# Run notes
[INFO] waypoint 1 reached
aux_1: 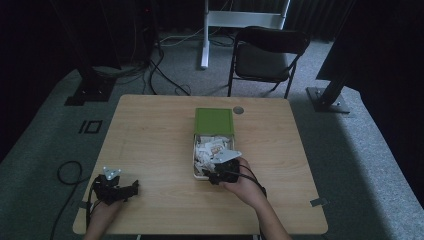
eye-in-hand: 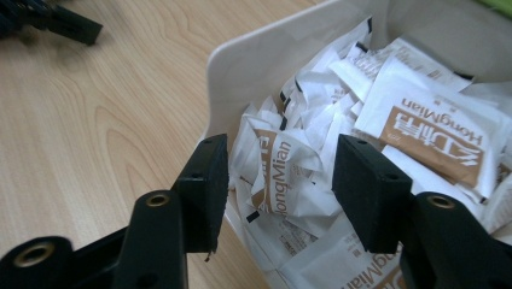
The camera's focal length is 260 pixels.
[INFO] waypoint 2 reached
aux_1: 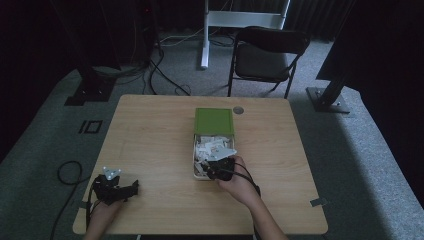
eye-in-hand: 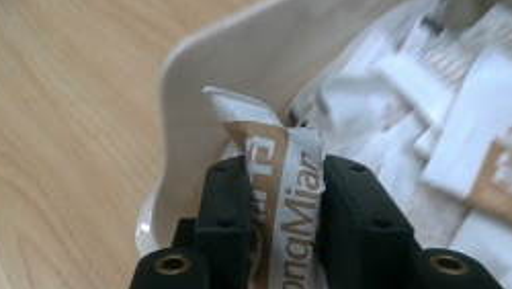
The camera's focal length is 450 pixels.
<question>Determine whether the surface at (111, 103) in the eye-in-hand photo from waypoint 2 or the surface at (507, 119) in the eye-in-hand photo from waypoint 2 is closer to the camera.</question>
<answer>It looks like the surface at (507, 119) in the eye-in-hand photo from waypoint 2 is nearer.</answer>
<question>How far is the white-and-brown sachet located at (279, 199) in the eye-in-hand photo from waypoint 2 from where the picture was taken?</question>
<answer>Roughly 9.1 centimetres.</answer>
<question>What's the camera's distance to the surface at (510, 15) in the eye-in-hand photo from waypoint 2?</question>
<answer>It's about 16.0 centimetres away.</answer>
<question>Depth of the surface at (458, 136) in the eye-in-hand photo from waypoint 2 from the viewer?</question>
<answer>Somewhere near 12.1 centimetres.</answer>
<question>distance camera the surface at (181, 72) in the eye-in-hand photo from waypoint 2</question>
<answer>It's 10.6 centimetres away.</answer>
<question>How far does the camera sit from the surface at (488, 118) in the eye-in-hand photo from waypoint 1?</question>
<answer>12.6 centimetres.</answer>
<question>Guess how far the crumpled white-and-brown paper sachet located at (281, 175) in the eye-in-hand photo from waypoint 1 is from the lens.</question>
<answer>Around 10.8 centimetres.</answer>
